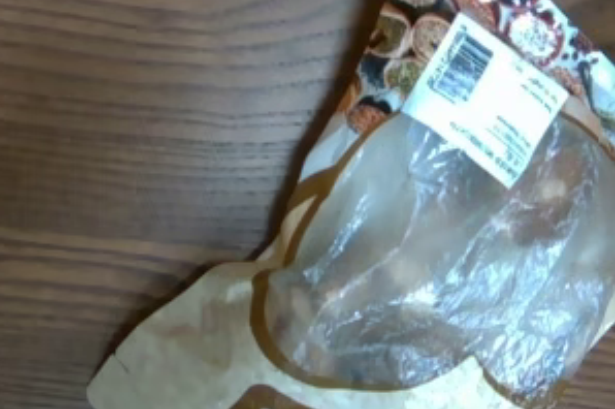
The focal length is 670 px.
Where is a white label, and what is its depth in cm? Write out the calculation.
Location: (486, 100)
Opposite edges: (432, 61), (540, 140)
Size in pixels = √((540 - 432)² + (140 - 61)²) = 134 px
Actual size ≈ 4.4 cm
Distance = focal length × actual size / size in pixels = 670 × 4.4 / 134 = 22.0 cm
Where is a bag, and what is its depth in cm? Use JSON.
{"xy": [335, 385], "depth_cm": 22.2}
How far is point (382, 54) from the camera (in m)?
0.23
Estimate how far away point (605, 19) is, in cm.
27.2
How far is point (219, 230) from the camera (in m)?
0.26
